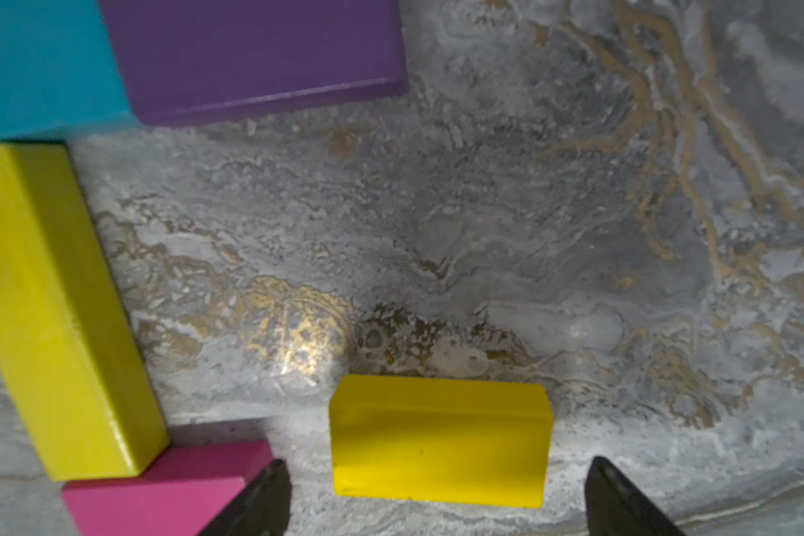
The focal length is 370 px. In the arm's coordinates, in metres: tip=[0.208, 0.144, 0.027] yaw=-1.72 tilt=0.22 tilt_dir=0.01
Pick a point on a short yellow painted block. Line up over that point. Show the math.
Short yellow painted block: at (438, 439)
Spot straight below the gripper: (446, 461)
Gap right in the image ≈ -0.002 m
Gap up in the image ≈ 0.007 m
Image right, in the arm's axes = (cos(yaw), sin(yaw)) = (cos(-1.72), sin(-1.72)) = (-0.149, -0.989)
Image up, in the arm's axes = (-sin(yaw), cos(yaw)) = (0.989, -0.149)
Move = gap right · image right + gap up · image up = -0.002 · (-0.149, -0.989) + 0.007 · (0.989, -0.149) = (0.007, 0.001) m
Goal = tip + move = (0.208, 0.144) + (0.007, 0.001) = (0.215, 0.145) m
Length of the move = √(0.007² + 0.001²) = 0.007 m
Lined up before moving (within 0.02 m)? 0.007 < 0.02, so yes
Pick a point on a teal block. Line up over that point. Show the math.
Teal block: at (21, 50)
Spot straight below the gripper: (446, 461)
Gap right in the image ≈ -0.094 m
Gap up in the image ≈ 0.097 m
Image right, in the arm's axes = (cos(yaw), sin(yaw)) = (cos(-1.72), sin(-1.72)) = (-0.149, -0.989)
Image up, in the arm's axes = (-sin(yaw), cos(yaw)) = (0.989, -0.149)
Move = gap right · image right + gap up · image up = -0.094 · (-0.149, -0.989) + 0.097 · (0.989, -0.149) = (0.110, 0.079) m
Goal = tip + move = (0.208, 0.144) + (0.110, 0.079) = (0.318, 0.223) m
Length of the move = √(0.110² + 0.079²) = 0.135 m
Lined up before moving (within 0.02 m)? 0.135 ≥ 0.02, so no
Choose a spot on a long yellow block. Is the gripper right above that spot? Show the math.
Long yellow block: at (44, 304)
Spot straight below the gripper: (446, 461)
Gap right in the image ≈ -0.106 m
Gap up in the image ≈ 0.041 m
Image right, in the arm's axes = (cos(yaw), sin(yaw)) = (cos(-1.72), sin(-1.72)) = (-0.149, -0.989)
Image up, in the arm's axes = (-sin(yaw), cos(yaw)) = (0.989, -0.149)
Move = gap right · image right + gap up · image up = -0.106 · (-0.149, -0.989) + 0.041 · (0.989, -0.149) = (0.056, 0.099) m
Goal = tip + move = (0.208, 0.144) + (0.056, 0.099) = (0.264, 0.243) m
Length of the move = √(0.056² + 0.099²) = 0.114 m
Lined up (within 0.02 m)? 0.114 ≥ 0.02, so no
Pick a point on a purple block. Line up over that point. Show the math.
Purple block: at (252, 32)
Spot straight below the gripper: (446, 461)
Gap right in the image ≈ -0.042 m
Gap up in the image ≈ 0.100 m
Image right, in the arm's axes = (cos(yaw), sin(yaw)) = (cos(-1.72), sin(-1.72)) = (-0.149, -0.989)
Image up, in the arm's axes = (-sin(yaw), cos(yaw)) = (0.989, -0.149)
Move = gap right · image right + gap up · image up = -0.042 · (-0.149, -0.989) + 0.100 · (0.989, -0.149) = (0.105, 0.027) m
Goal = tip + move = (0.208, 0.144) + (0.105, 0.027) = (0.313, 0.171) m
Length of the move = √(0.105² + 0.027²) = 0.108 m
Lined up before moving (within 0.02 m)? 0.108 ≥ 0.02, so no
